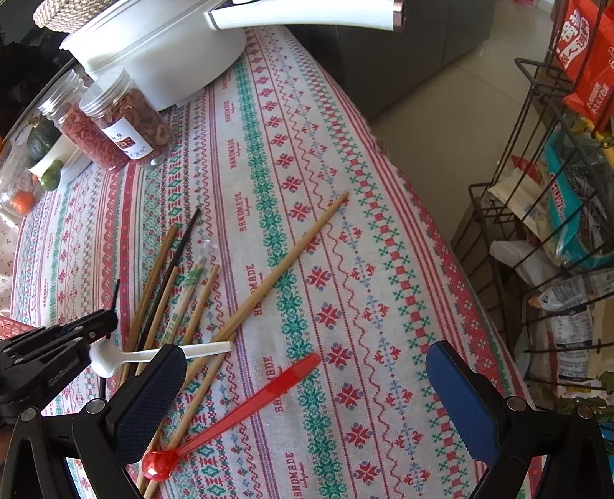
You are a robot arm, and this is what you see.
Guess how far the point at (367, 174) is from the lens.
9.0in
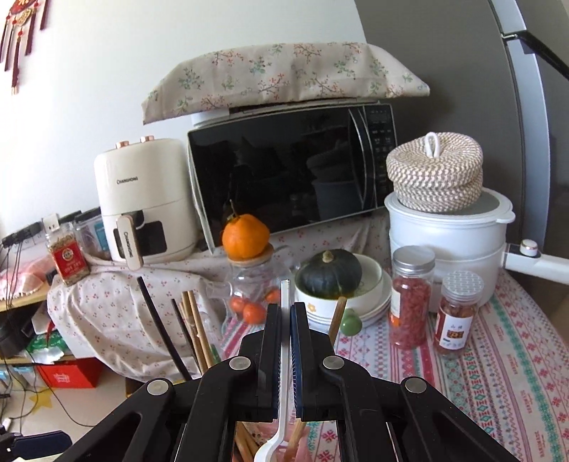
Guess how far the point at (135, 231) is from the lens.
19.0in
